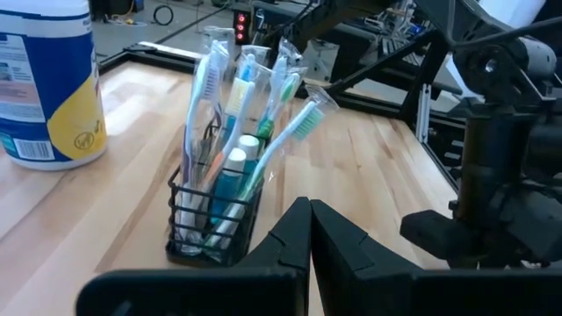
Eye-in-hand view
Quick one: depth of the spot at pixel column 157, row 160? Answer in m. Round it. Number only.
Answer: 0.41
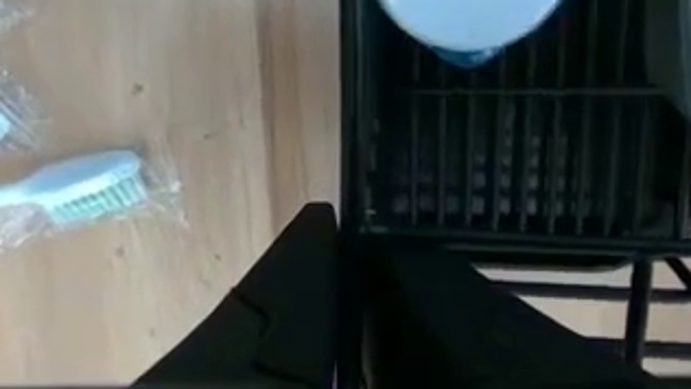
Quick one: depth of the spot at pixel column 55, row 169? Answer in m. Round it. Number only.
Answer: 0.20
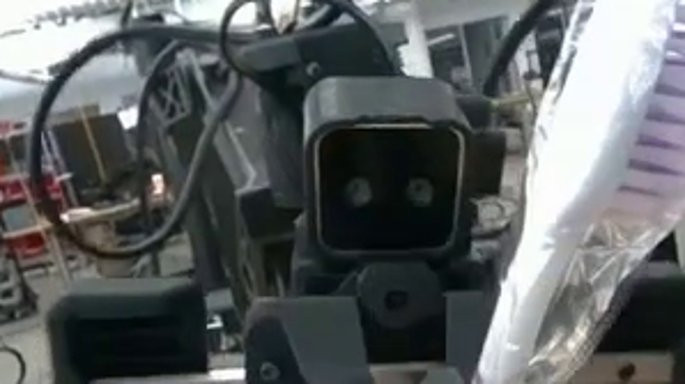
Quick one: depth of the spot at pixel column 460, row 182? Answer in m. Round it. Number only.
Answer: 0.24
